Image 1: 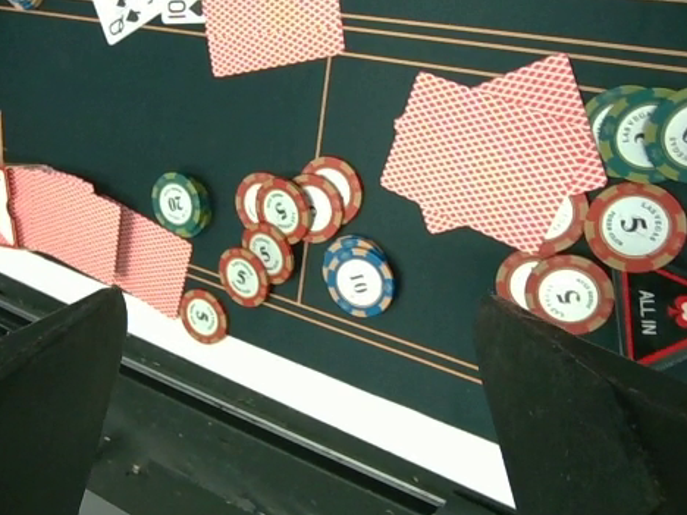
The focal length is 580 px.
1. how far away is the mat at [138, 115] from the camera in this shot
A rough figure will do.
37 cm
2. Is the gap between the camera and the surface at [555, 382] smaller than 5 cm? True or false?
false
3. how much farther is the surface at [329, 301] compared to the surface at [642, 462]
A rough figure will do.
27 cm
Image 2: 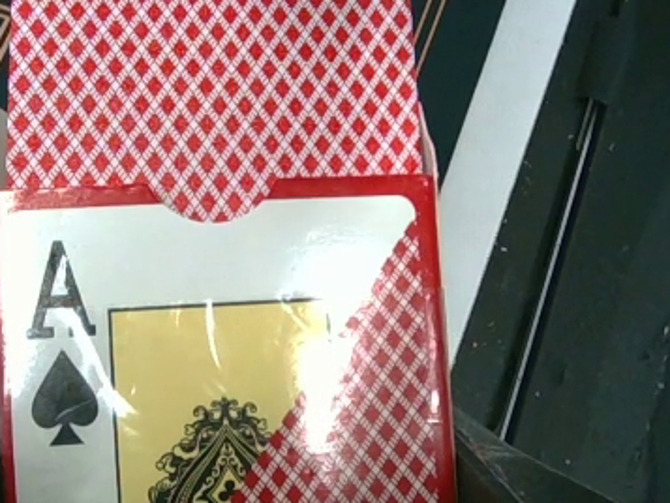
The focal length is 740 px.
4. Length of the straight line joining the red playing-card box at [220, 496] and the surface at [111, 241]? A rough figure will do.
4 cm
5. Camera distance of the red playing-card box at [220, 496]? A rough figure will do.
10 cm
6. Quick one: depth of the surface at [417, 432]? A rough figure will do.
10 cm
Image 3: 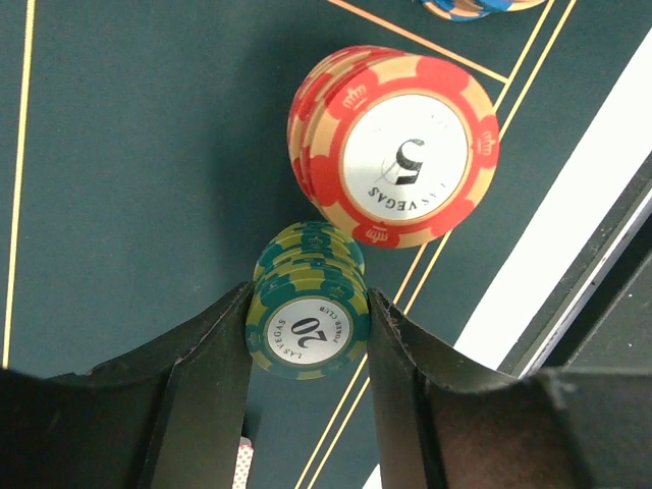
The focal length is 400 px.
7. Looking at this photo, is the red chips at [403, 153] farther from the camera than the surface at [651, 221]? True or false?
false
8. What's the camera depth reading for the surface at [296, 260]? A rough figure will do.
13 cm
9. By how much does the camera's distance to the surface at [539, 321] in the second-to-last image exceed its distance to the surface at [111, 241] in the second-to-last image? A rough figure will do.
29 cm
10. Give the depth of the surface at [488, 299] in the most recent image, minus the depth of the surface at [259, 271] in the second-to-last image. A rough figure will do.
8 cm
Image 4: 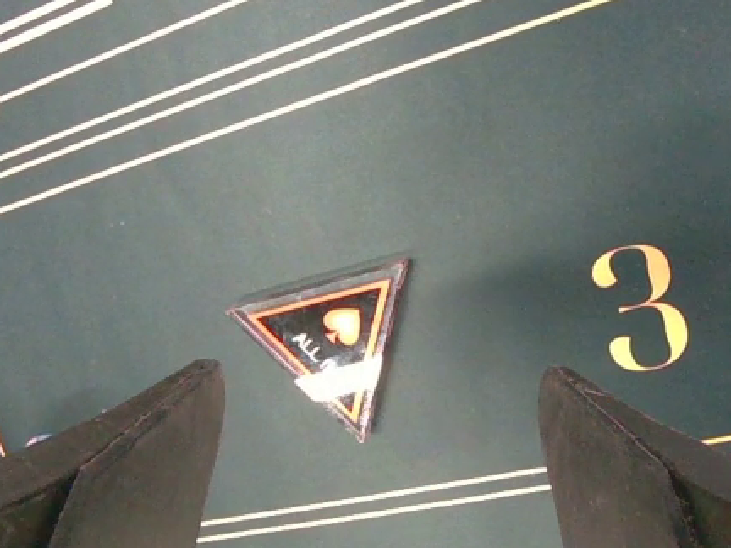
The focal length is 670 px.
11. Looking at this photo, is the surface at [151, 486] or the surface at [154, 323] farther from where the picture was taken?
the surface at [154, 323]
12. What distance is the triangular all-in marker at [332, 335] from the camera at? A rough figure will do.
24 cm
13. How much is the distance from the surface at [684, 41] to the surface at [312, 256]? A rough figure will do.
14 cm
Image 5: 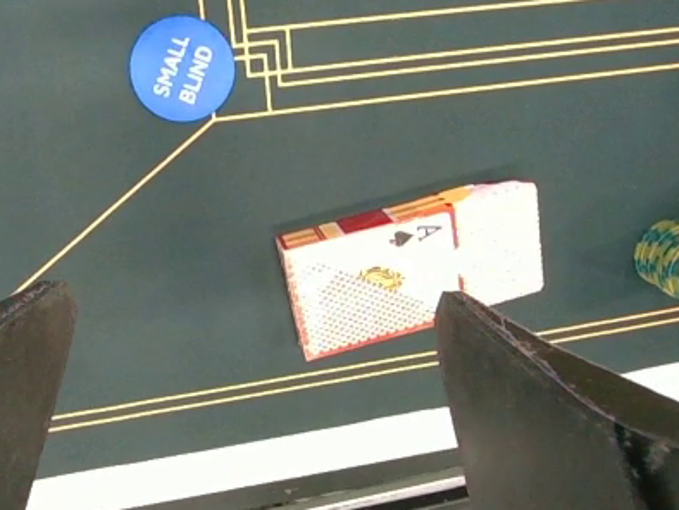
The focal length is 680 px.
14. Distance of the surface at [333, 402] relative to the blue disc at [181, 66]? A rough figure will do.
21 cm
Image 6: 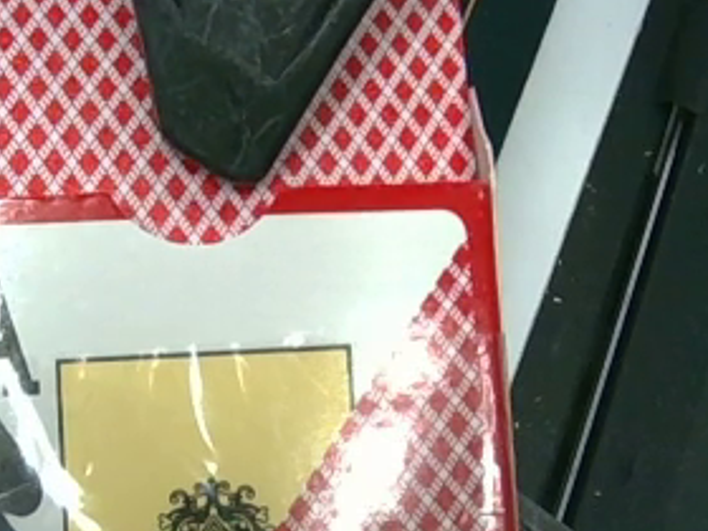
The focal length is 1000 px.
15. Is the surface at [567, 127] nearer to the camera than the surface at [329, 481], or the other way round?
the surface at [329, 481]
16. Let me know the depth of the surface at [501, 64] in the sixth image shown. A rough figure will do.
42 cm
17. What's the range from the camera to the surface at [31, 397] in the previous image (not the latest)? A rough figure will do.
12 cm
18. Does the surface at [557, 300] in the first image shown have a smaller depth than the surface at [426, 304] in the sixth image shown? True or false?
false
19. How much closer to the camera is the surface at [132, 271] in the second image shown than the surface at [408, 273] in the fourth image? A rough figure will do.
14 cm
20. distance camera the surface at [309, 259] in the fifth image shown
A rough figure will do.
34 cm
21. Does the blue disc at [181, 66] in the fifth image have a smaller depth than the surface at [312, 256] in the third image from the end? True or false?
false
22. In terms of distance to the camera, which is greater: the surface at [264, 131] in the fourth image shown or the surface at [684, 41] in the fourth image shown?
the surface at [264, 131] in the fourth image shown
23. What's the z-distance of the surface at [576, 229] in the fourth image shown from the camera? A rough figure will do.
22 cm
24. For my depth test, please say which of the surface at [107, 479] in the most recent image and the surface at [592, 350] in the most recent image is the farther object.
the surface at [592, 350] in the most recent image
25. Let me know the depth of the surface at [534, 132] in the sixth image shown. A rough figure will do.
42 cm
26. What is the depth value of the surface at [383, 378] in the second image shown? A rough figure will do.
10 cm
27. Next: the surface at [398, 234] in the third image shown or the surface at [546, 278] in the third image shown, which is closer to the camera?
the surface at [398, 234] in the third image shown
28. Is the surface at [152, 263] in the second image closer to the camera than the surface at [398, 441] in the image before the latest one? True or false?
true
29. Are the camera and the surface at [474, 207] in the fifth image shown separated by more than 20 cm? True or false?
true
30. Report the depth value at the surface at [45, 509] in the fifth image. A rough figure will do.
38 cm
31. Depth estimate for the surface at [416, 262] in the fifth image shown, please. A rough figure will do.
35 cm
